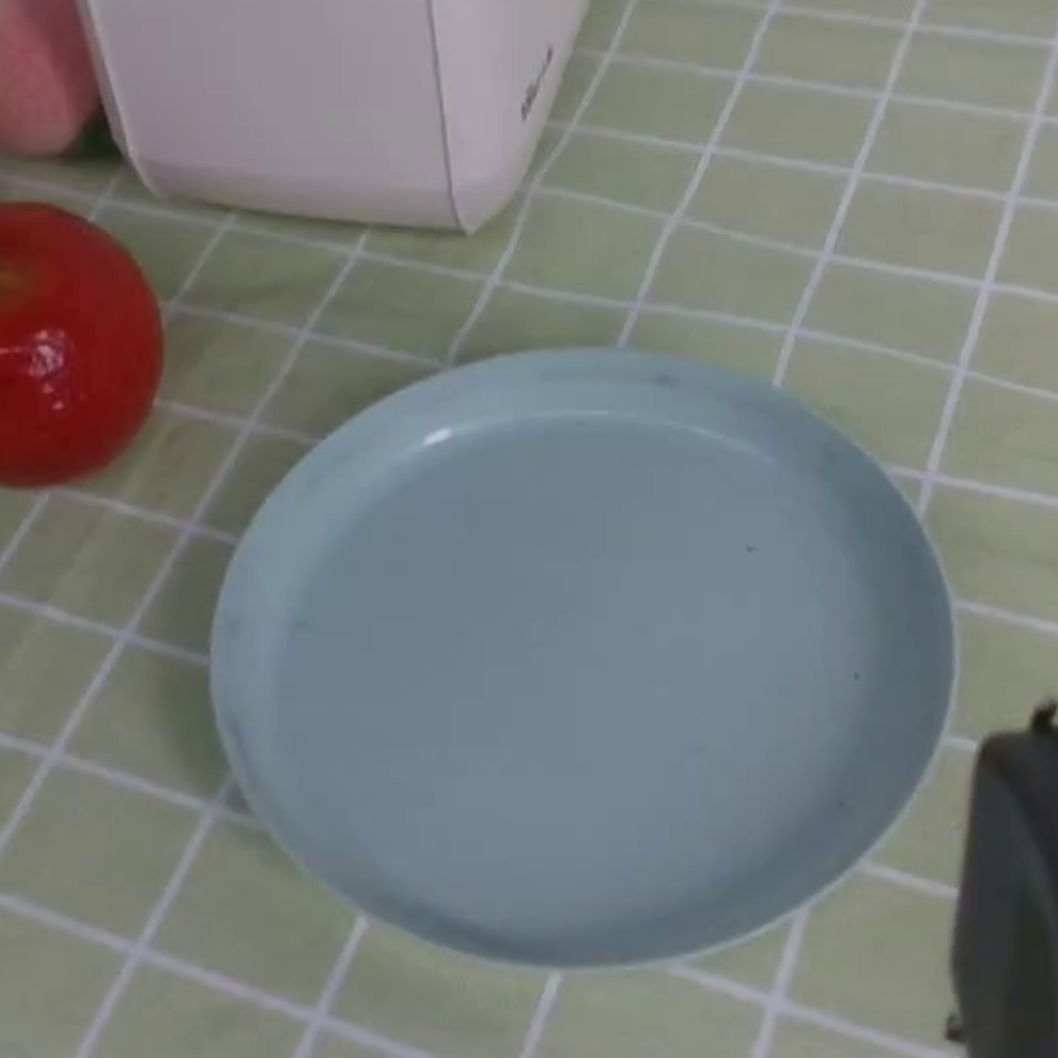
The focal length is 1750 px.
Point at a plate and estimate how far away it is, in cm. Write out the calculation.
Position in the image: (586, 659)
Endpoints: (214, 659), (956, 659)
Span in pixels = 956 - 214 = 742 px
True span ~ 18.7 cm
Depth = focal length * true span / span in pixels = 1750 * 18.7 / 742 = 44.1 cm
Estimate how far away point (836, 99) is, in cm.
59.3
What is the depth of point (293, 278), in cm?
57.6
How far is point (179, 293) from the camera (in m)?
0.578
